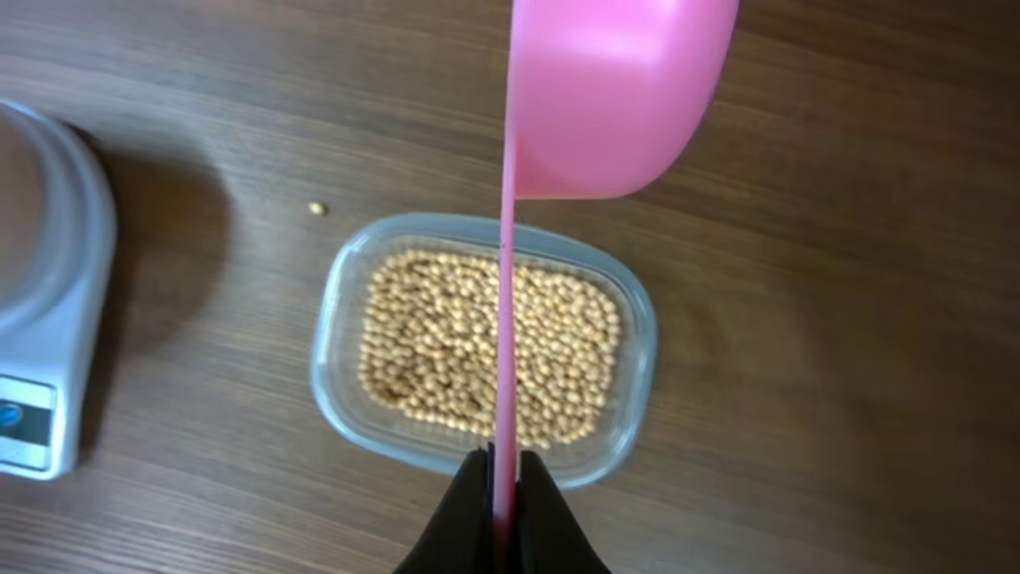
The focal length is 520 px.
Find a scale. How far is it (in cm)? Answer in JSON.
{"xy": [54, 284], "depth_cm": 29.4}
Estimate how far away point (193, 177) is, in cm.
32.5
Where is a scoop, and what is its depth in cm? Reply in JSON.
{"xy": [614, 58], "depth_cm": 10.6}
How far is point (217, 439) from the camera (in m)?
0.321
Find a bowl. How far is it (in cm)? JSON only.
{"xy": [423, 444], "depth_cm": 25.0}
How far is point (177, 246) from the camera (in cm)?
32.5
